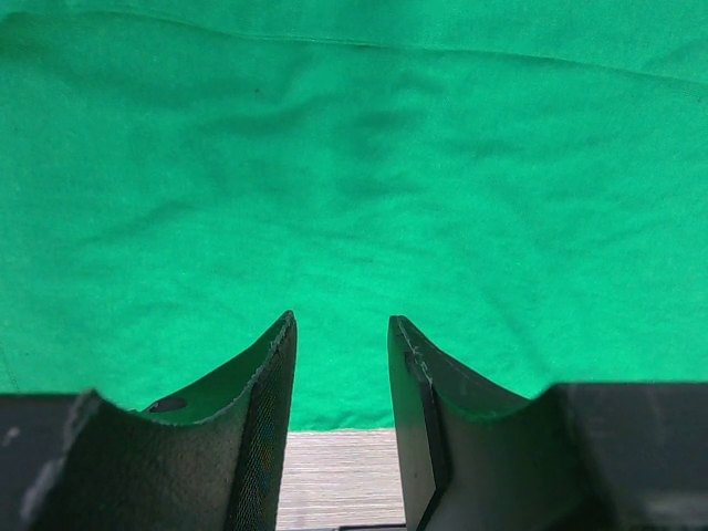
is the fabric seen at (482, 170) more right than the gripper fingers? yes
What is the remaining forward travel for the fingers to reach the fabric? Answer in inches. 2.9 inches
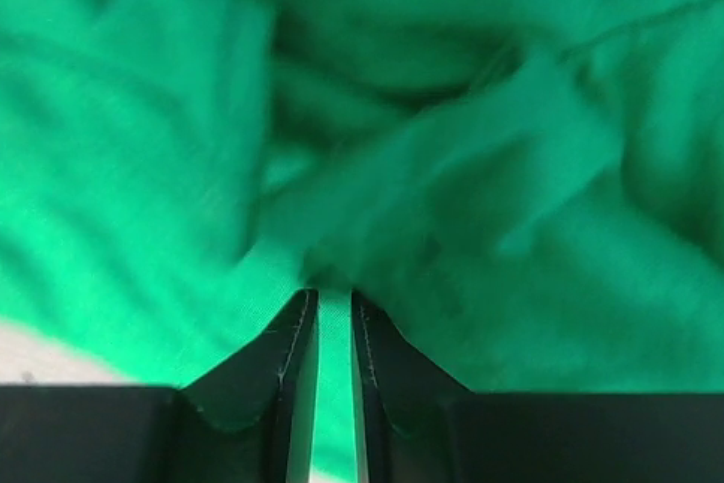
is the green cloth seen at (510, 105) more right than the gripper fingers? yes
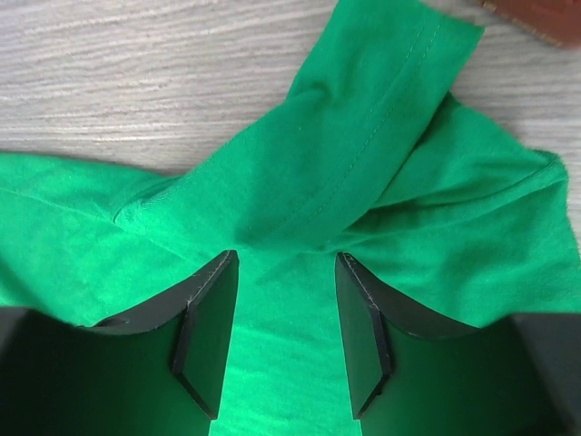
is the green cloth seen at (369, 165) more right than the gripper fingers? yes
